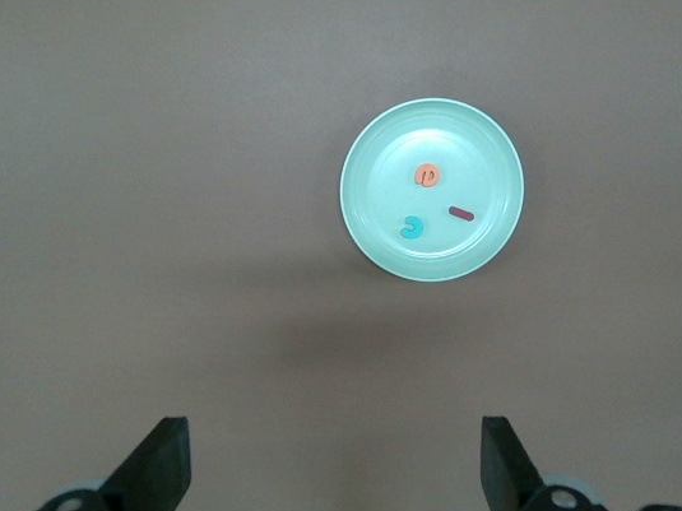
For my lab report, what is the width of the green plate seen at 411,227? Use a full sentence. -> For the green plate seen at 411,227, the width is 19.5 cm.
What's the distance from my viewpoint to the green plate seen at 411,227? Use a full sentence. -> The distance from the camera to the green plate seen at 411,227 is 55.4 cm.
